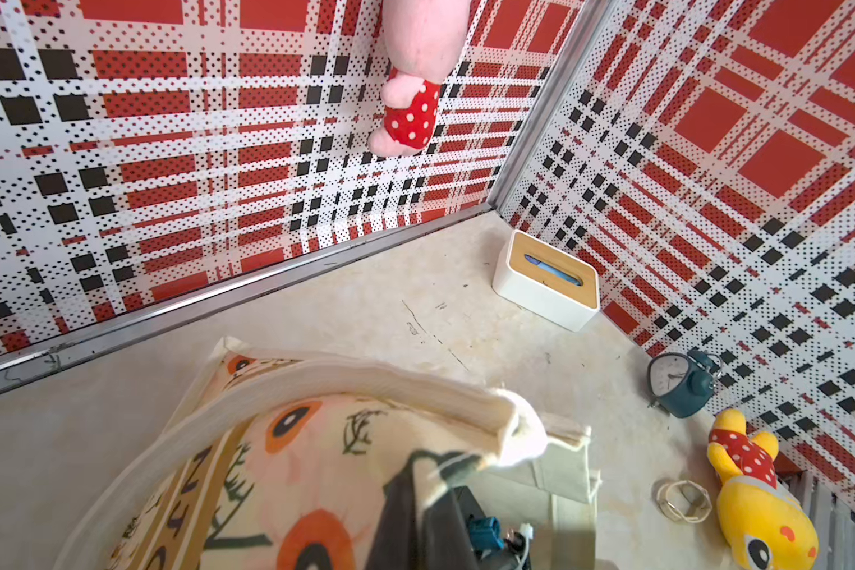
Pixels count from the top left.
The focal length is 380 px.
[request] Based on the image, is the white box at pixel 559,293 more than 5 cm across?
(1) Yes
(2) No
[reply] 1
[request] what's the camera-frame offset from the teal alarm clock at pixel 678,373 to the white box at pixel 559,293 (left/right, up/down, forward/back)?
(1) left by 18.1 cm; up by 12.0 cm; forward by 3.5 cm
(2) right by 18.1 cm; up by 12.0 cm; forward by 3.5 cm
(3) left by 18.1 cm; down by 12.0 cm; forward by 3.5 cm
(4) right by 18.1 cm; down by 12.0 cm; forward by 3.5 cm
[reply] 1
